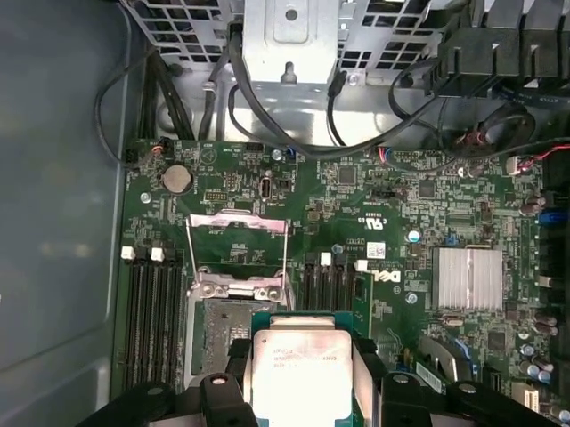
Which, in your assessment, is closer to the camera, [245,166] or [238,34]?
[238,34]

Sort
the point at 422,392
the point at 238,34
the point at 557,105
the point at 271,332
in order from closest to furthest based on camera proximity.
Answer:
1. the point at 422,392
2. the point at 271,332
3. the point at 557,105
4. the point at 238,34

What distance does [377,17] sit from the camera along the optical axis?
0.206 m

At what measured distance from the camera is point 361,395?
133 millimetres

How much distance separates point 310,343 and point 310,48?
0.470 ft

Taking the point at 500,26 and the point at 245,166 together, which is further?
the point at 245,166

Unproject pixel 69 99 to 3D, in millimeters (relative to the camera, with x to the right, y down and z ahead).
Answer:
(-117, -65, 192)

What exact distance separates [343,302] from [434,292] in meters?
0.064

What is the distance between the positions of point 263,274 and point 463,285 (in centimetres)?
13.8

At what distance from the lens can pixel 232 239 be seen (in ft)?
0.835

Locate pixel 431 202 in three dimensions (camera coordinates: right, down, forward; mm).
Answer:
(107, -11, 254)

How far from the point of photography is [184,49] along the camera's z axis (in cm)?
25.2

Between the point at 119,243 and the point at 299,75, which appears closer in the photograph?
the point at 299,75

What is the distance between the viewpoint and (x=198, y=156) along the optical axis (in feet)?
0.851

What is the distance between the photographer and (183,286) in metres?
0.252

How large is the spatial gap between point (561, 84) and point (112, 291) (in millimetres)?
302

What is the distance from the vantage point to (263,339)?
154 mm

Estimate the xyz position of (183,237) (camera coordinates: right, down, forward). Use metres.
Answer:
(-0.072, 0.015, 0.255)

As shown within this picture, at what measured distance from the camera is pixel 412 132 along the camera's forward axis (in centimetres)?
26.9

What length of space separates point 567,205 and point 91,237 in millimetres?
312

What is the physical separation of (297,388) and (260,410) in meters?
0.019

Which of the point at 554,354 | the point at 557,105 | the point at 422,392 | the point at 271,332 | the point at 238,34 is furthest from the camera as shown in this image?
the point at 554,354

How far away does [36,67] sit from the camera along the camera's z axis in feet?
0.535
